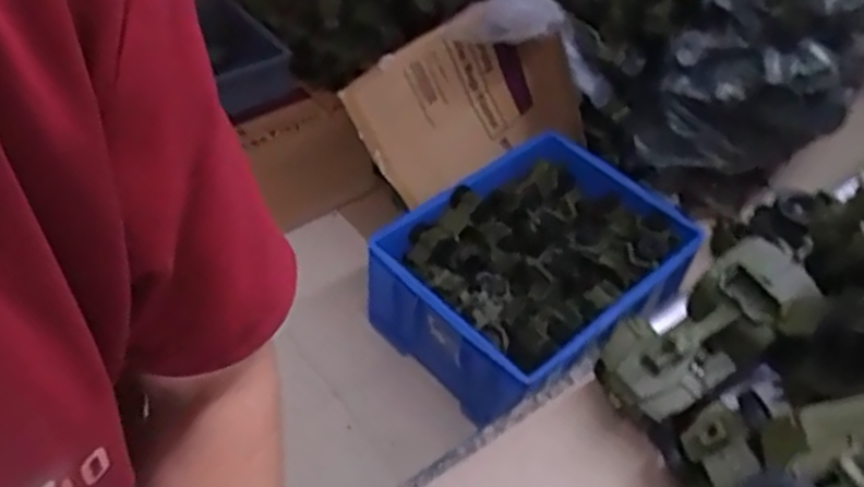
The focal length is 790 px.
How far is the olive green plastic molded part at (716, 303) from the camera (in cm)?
63.8
